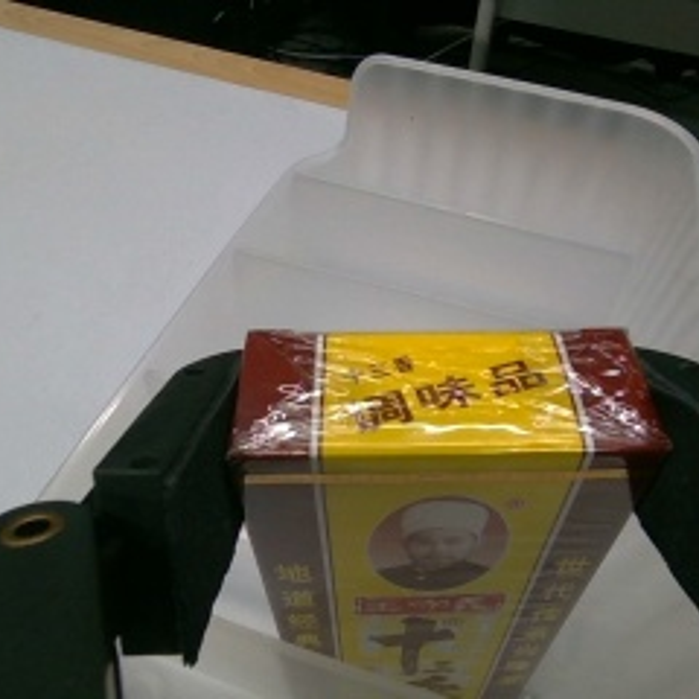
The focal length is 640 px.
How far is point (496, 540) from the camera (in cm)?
9.1
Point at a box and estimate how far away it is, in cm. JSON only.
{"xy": [447, 455], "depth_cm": 7.8}
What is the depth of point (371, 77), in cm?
23.9
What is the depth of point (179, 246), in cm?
29.7
